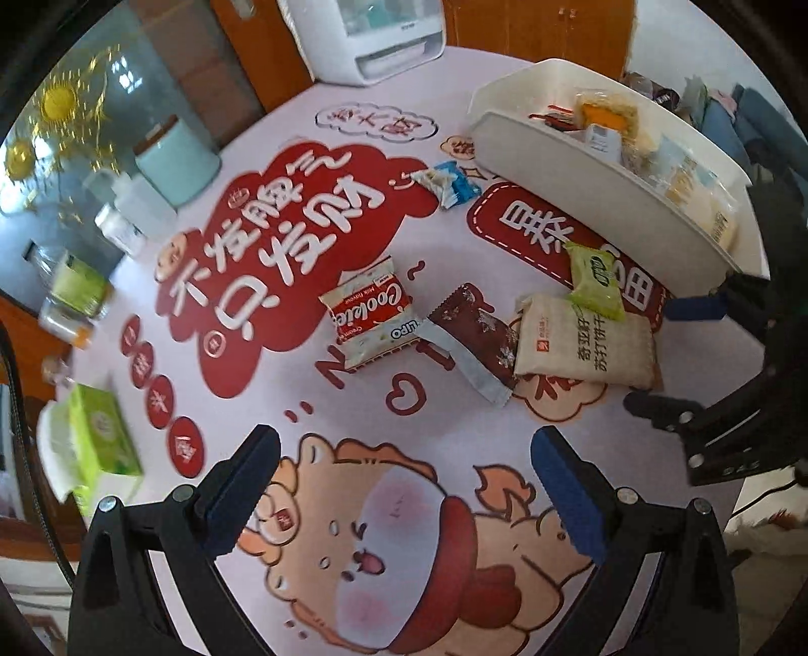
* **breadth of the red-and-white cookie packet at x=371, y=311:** 58 millimeters.
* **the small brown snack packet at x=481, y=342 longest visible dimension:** 75 millimeters.
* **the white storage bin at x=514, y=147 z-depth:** 228 millimeters.
